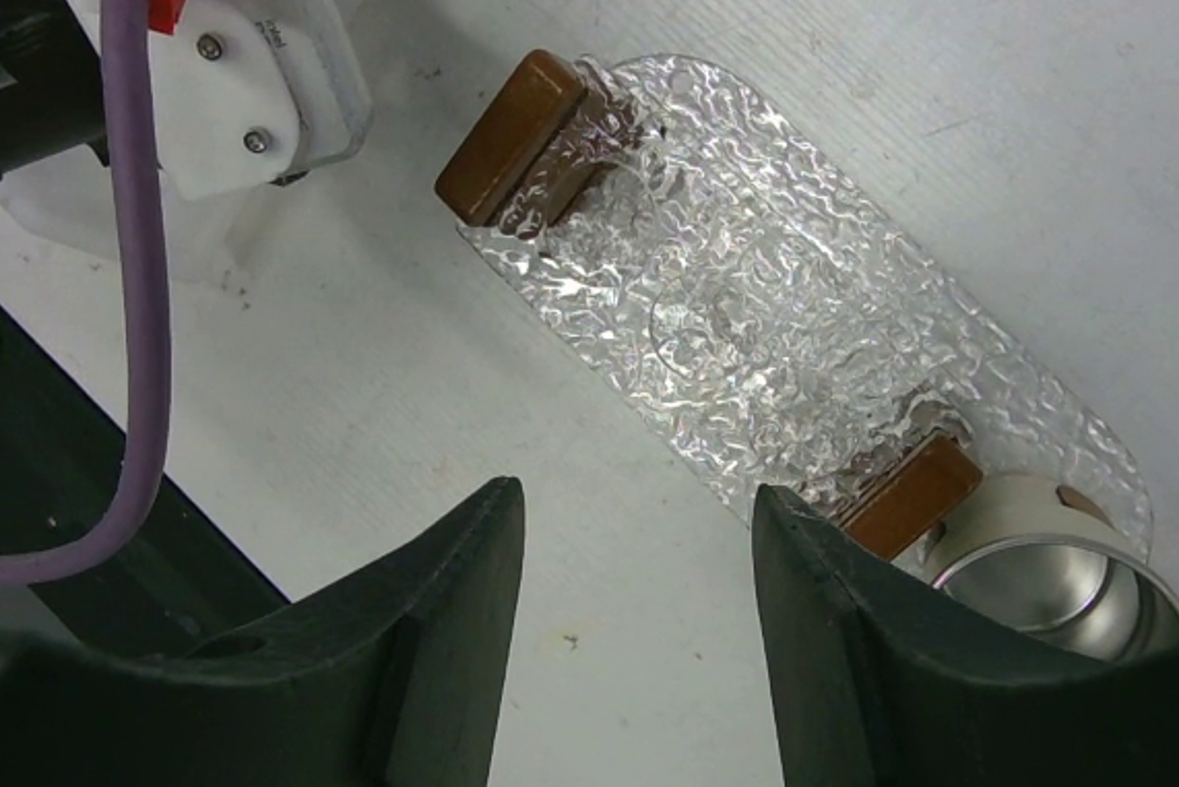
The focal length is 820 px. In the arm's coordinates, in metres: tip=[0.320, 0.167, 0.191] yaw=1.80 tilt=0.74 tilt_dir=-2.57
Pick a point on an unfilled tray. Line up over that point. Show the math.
Unfilled tray: pixel (779, 300)
Going straight down, the gripper lands at: (779, 368)
Offset right in the image: about -0.001 m
Offset up in the image: about 0.028 m
Image right, in the arm's axes = (cos(yaw), sin(yaw)) = (cos(1.80), sin(1.80)) = (-0.227, 0.974)
Image up, in the arm's axes = (-sin(yaw), cos(yaw)) = (-0.974, -0.227)
Move = offset right * image right + offset up * image up = -0.001 * (-0.227, 0.974) + 0.028 * (-0.974, -0.227) = (-0.027, -0.007) m
Target = tip + move = (0.320, 0.167) + (-0.027, -0.007) = (0.293, 0.160) m
Length of the move = sqrt((-0.027)^2 + (-0.007)^2) = 0.028 m
Lined up already (within 0.02 m)? 0.028 >= 0.02, so no
